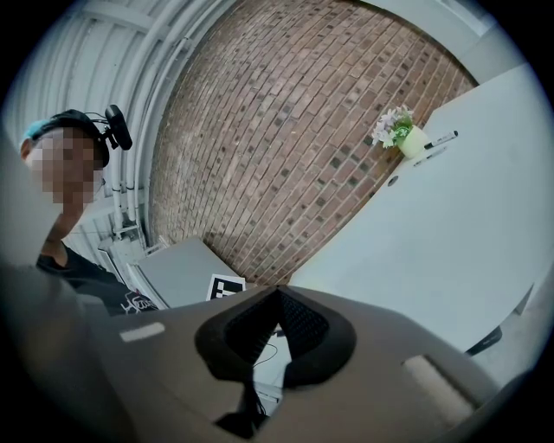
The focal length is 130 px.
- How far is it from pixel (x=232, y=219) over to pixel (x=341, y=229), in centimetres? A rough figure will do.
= 67
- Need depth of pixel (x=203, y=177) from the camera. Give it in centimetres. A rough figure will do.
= 83
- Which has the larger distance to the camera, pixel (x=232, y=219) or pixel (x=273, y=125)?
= pixel (x=232, y=219)
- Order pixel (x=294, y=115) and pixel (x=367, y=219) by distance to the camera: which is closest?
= pixel (x=367, y=219)
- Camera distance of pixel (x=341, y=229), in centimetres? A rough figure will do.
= 62
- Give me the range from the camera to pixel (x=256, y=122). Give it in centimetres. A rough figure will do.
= 60
